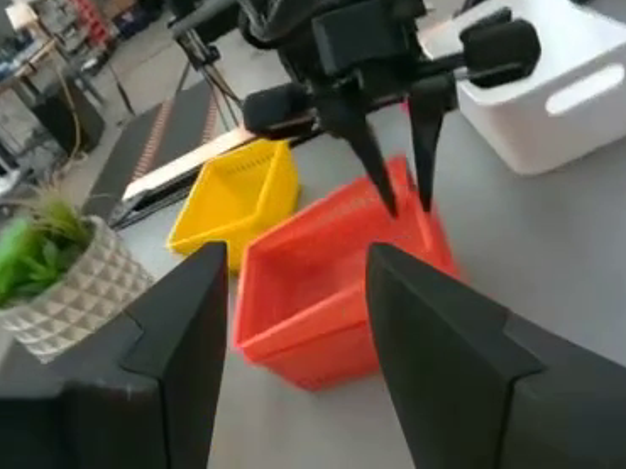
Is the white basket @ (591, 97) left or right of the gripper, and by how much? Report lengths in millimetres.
242 millimetres to the right

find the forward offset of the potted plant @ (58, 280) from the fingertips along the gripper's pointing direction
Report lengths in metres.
approx. 0.326 metres

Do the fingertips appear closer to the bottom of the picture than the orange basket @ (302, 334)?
no

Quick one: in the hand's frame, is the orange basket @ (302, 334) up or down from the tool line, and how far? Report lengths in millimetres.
164 millimetres down

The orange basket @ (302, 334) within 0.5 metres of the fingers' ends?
yes

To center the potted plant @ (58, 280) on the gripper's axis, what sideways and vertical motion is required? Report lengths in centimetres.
18.0 centimetres to the left; 20.3 centimetres down

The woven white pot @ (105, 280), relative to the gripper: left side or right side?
left

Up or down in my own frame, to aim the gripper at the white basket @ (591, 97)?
down

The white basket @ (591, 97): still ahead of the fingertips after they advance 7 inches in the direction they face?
yes

